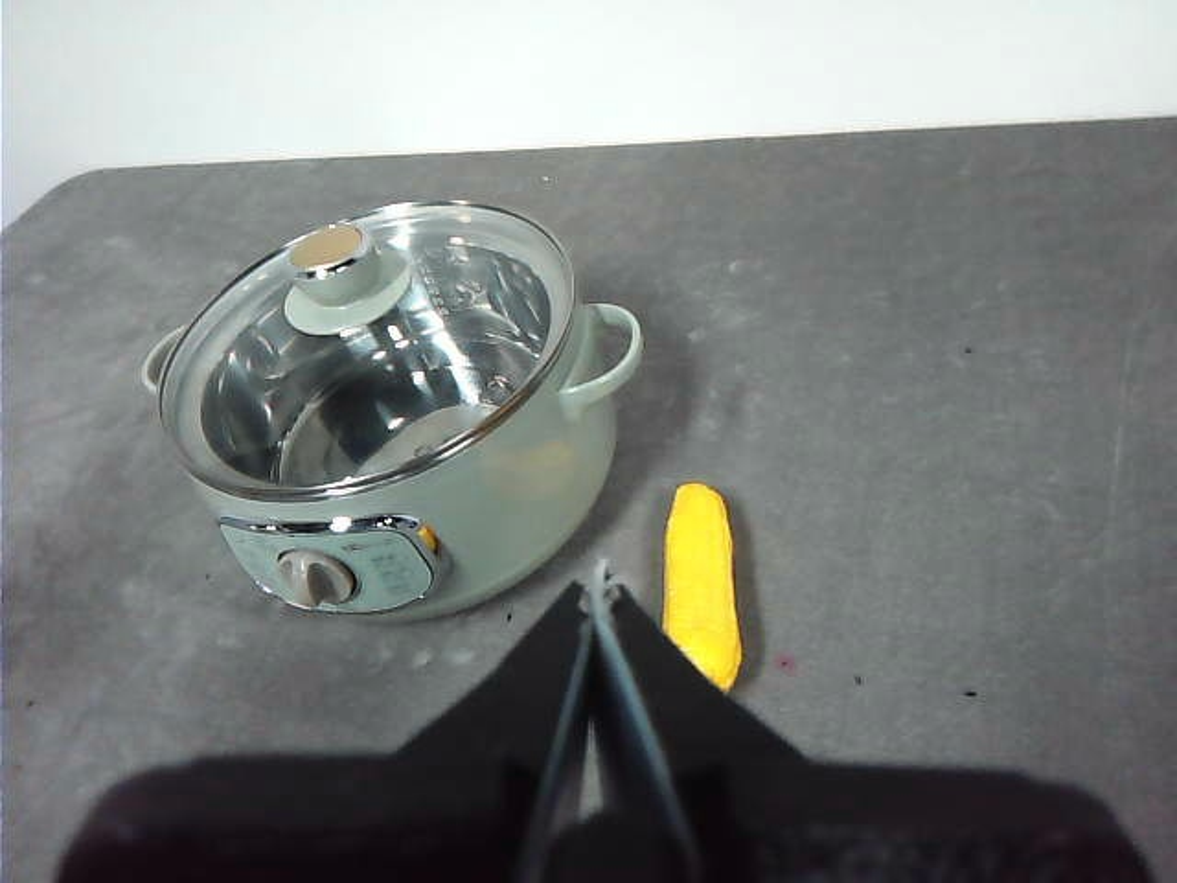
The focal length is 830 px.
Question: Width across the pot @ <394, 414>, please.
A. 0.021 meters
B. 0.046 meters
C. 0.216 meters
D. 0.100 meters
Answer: C. 0.216 meters

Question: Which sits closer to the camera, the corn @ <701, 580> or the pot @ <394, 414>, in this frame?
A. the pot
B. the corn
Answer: B. the corn

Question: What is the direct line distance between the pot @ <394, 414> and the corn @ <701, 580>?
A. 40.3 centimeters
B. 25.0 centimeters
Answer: B. 25.0 centimeters

